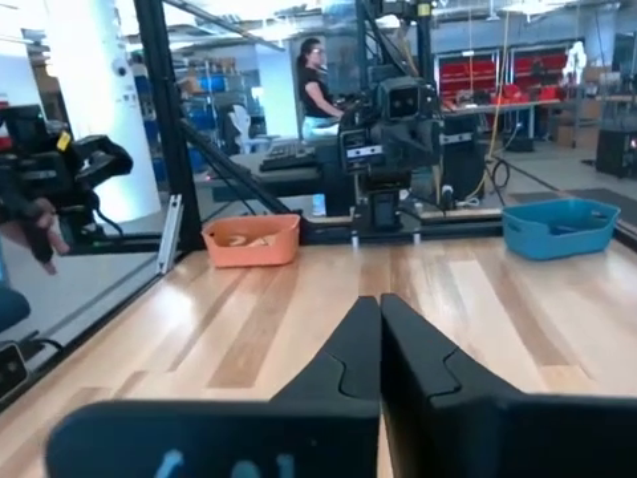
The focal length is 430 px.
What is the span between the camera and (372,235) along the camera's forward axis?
760 mm

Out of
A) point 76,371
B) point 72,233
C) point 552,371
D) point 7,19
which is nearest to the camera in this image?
point 552,371

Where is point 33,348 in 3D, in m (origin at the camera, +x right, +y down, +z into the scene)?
(-0.298, 0.115, 0.457)

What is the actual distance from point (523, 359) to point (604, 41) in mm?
4933

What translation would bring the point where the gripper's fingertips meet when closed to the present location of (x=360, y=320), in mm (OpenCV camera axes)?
(-6, -2, -20)

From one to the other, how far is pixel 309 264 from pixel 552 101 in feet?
15.051

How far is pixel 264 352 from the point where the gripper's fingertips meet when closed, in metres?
0.374

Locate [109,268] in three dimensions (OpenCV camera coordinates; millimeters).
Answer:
(-397, 57, 829)

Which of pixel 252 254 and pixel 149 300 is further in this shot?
pixel 252 254

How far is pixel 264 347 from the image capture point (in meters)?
0.470

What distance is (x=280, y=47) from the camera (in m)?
4.165

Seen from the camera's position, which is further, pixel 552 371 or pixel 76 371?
pixel 76 371

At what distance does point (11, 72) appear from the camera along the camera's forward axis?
13.668 ft

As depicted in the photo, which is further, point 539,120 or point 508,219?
point 539,120

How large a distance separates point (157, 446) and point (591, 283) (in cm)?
61.7

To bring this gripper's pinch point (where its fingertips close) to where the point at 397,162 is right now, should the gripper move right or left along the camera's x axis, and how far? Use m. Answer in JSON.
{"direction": "right", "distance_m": 0.090}

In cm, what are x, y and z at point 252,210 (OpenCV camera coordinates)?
(-11.9, -5.2, 78.9)

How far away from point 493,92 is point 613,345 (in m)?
4.589

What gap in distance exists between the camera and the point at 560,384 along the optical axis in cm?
36.4

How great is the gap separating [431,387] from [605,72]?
17.167 ft

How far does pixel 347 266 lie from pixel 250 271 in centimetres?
15.4

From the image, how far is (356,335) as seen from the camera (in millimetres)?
81

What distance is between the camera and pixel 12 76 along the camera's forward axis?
4.175 m

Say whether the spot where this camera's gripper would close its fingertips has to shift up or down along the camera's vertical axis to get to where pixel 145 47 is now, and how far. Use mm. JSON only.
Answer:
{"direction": "up", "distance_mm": 327}

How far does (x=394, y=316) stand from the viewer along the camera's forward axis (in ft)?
0.298

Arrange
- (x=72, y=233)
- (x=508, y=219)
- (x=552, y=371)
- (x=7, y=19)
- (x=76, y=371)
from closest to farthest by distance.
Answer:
1. (x=552, y=371)
2. (x=76, y=371)
3. (x=508, y=219)
4. (x=72, y=233)
5. (x=7, y=19)

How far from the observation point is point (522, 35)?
166.21 inches
